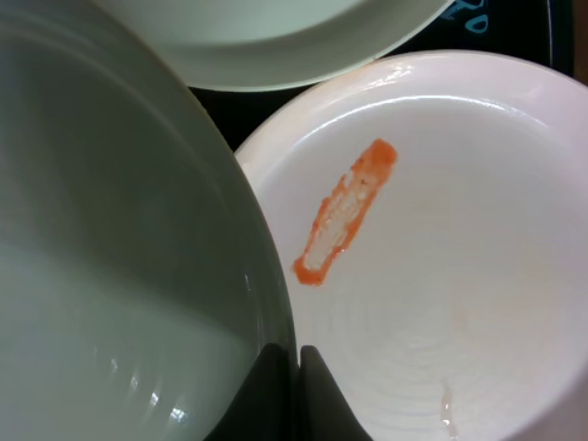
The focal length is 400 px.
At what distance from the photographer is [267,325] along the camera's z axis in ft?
0.385

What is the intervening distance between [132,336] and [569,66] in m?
0.201

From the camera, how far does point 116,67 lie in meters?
0.108

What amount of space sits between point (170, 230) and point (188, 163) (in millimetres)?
20

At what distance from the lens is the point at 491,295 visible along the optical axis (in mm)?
162

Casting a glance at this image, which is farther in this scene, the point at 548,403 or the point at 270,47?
the point at 548,403

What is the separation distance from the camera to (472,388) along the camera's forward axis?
0.167m

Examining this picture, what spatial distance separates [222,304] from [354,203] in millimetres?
65

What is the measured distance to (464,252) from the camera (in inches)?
6.27

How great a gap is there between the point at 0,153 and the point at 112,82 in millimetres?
45

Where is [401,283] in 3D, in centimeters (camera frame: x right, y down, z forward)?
(4.3, 2.5, 16.0)

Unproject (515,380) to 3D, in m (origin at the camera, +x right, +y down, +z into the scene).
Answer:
(0.093, 0.067, 0.167)

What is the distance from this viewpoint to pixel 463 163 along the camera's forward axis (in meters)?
0.152

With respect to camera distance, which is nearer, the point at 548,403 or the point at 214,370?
the point at 214,370

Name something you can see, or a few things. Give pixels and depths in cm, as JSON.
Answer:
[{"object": "pale plate", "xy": [60, 245], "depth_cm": 12.2}, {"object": "pinkish plate", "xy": [490, 256], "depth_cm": 16.0}]

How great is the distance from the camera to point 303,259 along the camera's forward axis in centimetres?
15.5

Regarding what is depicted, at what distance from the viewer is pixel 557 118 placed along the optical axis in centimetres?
14.2
